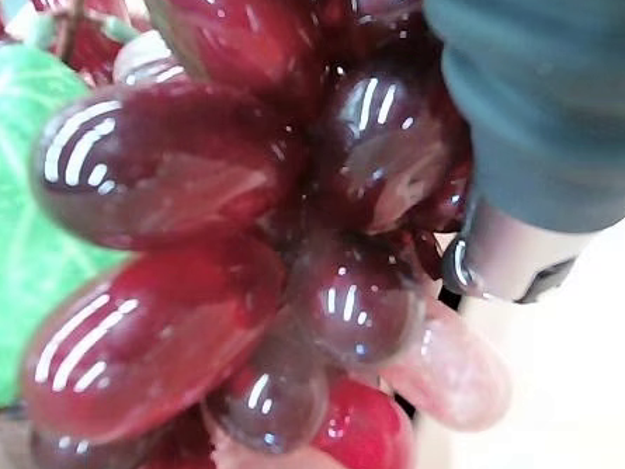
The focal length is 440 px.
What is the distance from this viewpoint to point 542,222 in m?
0.065

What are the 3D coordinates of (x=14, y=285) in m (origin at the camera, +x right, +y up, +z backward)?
(-0.056, -0.010, -0.091)

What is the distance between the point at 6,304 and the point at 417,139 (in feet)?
0.273

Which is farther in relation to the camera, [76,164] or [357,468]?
[357,468]

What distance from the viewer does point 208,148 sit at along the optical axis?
2.58 inches

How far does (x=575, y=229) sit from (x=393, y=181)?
1.16 inches

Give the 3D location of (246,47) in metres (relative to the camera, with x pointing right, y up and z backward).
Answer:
(-0.010, 0.029, -0.070)

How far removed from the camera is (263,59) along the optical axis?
0.071 m

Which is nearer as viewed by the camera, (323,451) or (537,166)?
(537,166)

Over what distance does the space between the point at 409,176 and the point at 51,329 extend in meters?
0.058

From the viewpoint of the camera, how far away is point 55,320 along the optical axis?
69 mm

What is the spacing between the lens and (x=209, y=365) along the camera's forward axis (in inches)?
2.81

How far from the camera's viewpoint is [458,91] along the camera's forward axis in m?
0.059

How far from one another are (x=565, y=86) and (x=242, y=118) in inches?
1.78

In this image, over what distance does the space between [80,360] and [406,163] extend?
0.055 meters

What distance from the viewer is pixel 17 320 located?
93 millimetres

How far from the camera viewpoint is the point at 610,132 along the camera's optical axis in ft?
0.169

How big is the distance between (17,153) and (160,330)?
45 mm

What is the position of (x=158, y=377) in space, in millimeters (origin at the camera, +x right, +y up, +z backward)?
(-22, -21, -67)

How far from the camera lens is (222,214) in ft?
0.228

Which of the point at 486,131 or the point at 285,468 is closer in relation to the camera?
the point at 486,131
